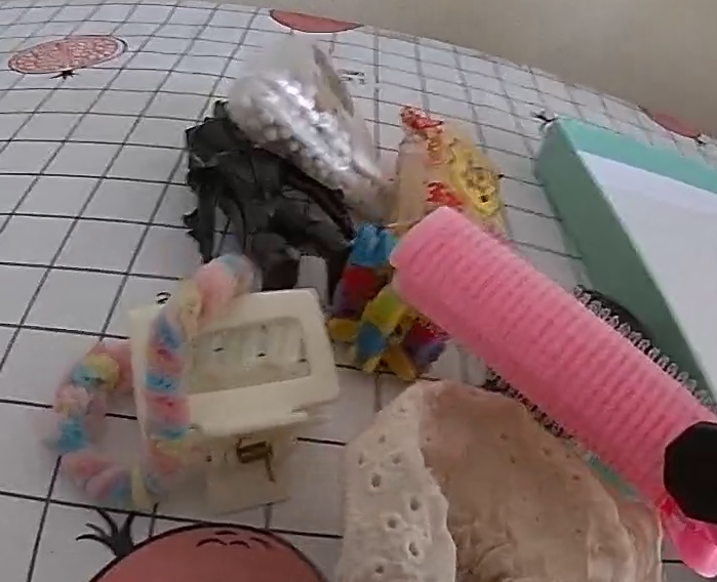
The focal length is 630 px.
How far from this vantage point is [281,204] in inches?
8.51

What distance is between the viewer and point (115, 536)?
0.451 feet

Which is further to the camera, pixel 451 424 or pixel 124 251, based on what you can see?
pixel 124 251

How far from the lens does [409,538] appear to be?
10.0cm

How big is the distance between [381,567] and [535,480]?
0.05m

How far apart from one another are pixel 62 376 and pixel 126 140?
0.14 meters

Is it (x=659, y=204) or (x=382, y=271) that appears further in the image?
(x=659, y=204)

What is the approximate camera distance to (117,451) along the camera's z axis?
0.16 metres

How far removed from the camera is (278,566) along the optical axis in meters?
0.14

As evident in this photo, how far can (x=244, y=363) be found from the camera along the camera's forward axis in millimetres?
156

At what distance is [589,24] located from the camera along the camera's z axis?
0.49m

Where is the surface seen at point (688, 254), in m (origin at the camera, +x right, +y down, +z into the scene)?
(0.170, -0.027, 0.298)

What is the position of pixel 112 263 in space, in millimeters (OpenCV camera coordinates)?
(-85, -13, 209)

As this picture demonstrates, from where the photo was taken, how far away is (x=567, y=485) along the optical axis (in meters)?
0.12

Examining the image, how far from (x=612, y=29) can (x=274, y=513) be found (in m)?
0.51

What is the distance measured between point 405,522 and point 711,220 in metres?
0.32

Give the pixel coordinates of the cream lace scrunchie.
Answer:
(509, 528)
